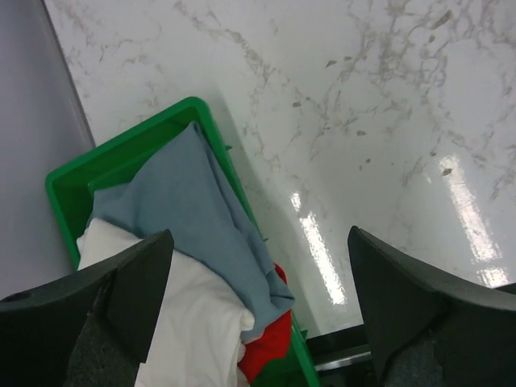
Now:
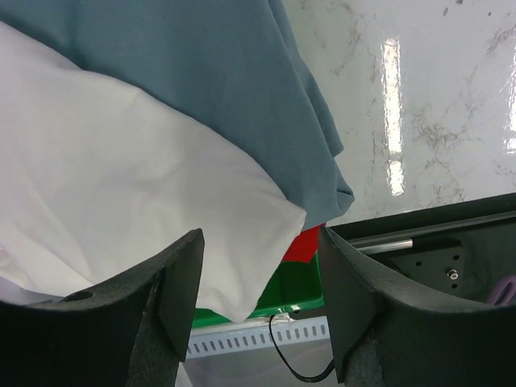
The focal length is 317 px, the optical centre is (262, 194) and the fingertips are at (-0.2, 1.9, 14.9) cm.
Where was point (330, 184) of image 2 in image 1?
[265, 291]
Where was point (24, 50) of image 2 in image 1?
[112, 233]
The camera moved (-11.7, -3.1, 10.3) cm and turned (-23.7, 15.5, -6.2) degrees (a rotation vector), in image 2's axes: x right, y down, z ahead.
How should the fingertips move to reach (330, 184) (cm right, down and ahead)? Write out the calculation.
Match in image 1: (265, 291)
Lens distortion: small
Without the rotation = (265, 291) rotated by (23.7, -15.5, 6.2) degrees = (174, 152)
Parallax in x = 174 - 330 = -156 px
Pixels from centre = 174 - 262 = -88 px
Depth = (focal length * move right - pixels from centre * move ahead) / parallax = (317 * (-11.7) - (-88) * 10.3) / (-156) = (-3708.9 - (-906.4)) / (-156) = -2802.5 / (-156) = 18.0 cm
Right of the camera = (x - centre x) * depth / focal length = (330 - 262) * 18.0 / 317 = 3.9 cm
Down from the camera = (y - centre y) * depth / focal length = (184 - 194) * 18.0 / 317 = -0.6 cm
Offset = (right, down, depth) - fingertips = (3.9, -0.6, 18.0) - (-0.2, 1.9, 14.9) = (4.1, -2.5, 3.1) cm
Between the fingers? no
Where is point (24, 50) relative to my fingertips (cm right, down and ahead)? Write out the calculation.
Match in image 1: (112, 233)
Lens distortion: small
Without the rotation = (112, 233) rotated by (23.7, -15.5, 6.2) degrees = (-21, 66)
Parallax in x = -21 - 24 = -45 px
Pixels from centre = -21 - 262 = -283 px
Depth = (focal length * move right - pixels from centre * move ahead) / parallax = (317 * (-11.7) - (-283) * 10.3) / (-45) = (-3708.9 - (-2914.9)) / (-45) = -794 / (-45) = 17.6 cm
Right of the camera ≈ -13.3 cm
Down from the camera ≈ -8.1 cm
Offset = (right, down, depth) - fingertips = (-13.3, -8.1, 17.6) - (-0.2, 1.9, 14.9) = (-13.1, -10.0, 2.7) cm
Between the fingers? no
